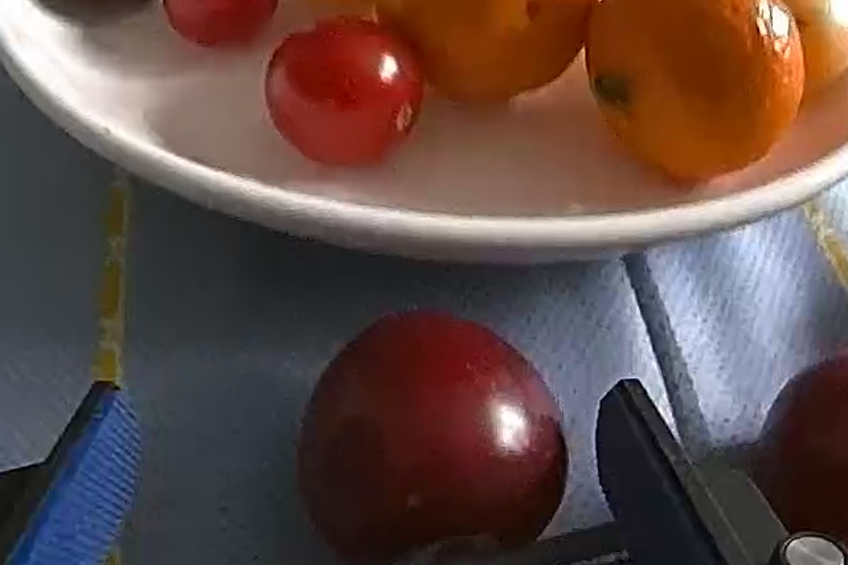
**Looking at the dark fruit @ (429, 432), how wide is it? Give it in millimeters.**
38 mm

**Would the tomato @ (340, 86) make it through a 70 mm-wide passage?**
yep

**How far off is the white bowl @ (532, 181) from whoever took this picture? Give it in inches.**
6.5 in

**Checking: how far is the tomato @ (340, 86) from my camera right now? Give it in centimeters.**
15.3 cm

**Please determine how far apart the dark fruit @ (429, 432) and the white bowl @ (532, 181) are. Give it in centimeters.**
7.4 cm

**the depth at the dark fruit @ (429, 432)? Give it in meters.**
0.106 m

